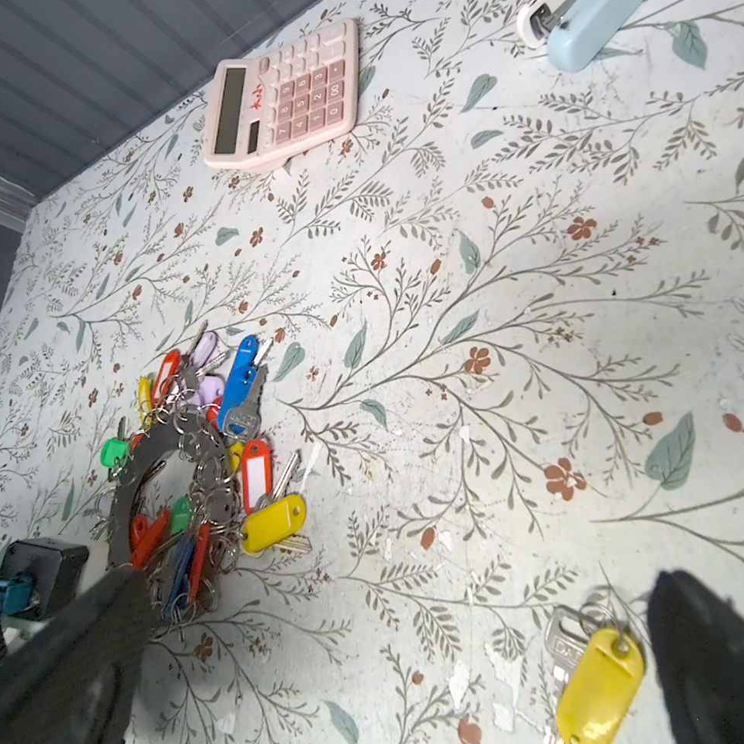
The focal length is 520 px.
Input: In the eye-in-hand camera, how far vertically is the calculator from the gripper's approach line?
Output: 3.5 centimetres up
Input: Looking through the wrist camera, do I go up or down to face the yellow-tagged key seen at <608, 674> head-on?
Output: Down
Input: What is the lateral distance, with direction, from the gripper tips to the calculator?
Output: 9.6 centimetres left
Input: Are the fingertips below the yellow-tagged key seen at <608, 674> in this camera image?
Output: No
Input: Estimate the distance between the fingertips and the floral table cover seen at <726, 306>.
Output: Around 21.3 centimetres
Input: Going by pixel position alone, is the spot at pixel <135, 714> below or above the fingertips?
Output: Below
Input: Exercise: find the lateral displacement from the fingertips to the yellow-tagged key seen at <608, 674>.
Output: 8.7 centimetres right
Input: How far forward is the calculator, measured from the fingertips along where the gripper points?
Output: Around 42.5 centimetres
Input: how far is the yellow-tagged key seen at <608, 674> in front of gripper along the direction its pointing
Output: Around 6.3 centimetres
